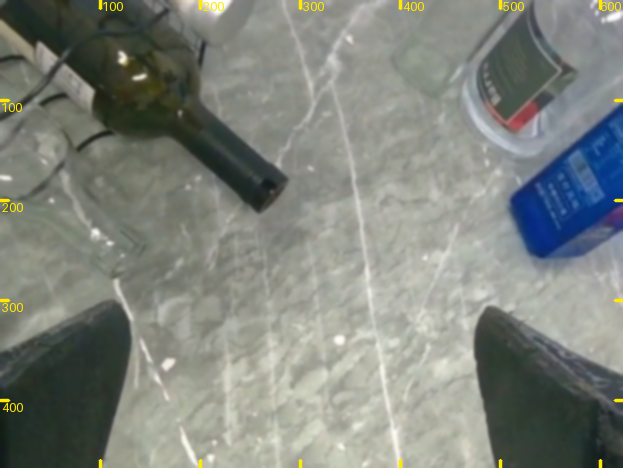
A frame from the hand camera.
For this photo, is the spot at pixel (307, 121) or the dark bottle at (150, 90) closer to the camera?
dark bottle at (150, 90)
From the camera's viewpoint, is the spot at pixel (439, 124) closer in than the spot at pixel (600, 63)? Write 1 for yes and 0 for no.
0
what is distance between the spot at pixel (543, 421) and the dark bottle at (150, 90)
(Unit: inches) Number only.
12.6
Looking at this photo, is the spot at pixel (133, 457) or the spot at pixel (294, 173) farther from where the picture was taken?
spot at pixel (294, 173)
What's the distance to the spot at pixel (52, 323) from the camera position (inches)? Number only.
14.1
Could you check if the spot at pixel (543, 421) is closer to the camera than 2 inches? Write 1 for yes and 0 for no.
0
